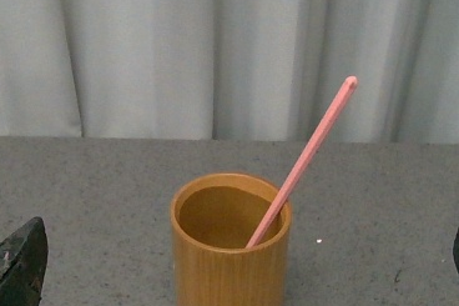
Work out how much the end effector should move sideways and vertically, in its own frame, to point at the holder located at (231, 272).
Right: 1.1 cm; down: 17.2 cm
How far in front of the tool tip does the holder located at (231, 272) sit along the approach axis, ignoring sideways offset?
Around 14.8 cm
